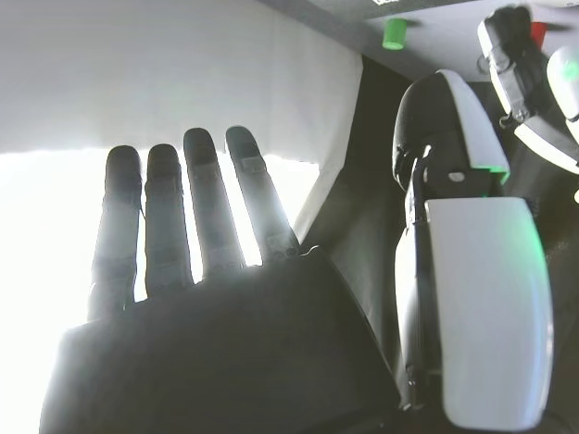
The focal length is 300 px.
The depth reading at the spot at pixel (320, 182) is 821 mm.
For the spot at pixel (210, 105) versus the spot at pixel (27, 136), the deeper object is the spot at pixel (210, 105).
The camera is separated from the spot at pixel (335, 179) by 860 mm.
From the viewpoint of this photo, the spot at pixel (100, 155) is 458 mm away.
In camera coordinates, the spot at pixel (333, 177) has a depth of 843 mm.
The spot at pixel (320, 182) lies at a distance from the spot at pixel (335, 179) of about 62 mm.
